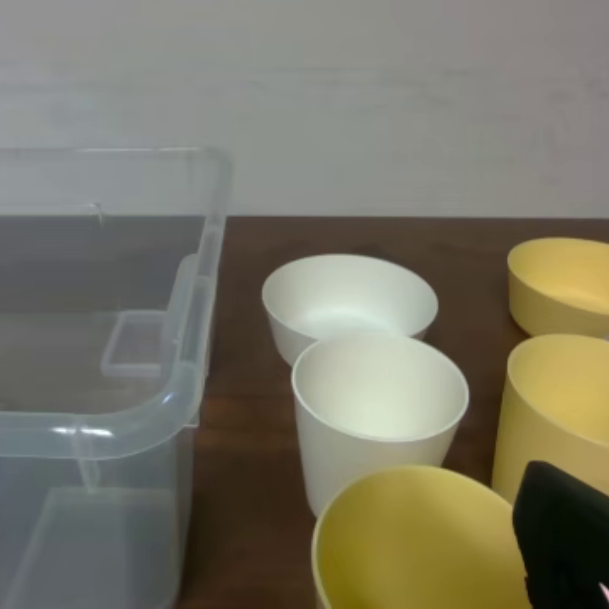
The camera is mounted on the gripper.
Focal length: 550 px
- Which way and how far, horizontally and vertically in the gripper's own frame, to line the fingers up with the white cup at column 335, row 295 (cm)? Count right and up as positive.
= [6.9, -10.4]
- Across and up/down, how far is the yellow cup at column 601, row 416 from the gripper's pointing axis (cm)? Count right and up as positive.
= [17.3, -9.1]
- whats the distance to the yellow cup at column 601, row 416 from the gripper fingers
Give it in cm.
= 24.6
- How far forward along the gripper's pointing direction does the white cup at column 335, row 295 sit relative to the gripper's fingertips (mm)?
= 325
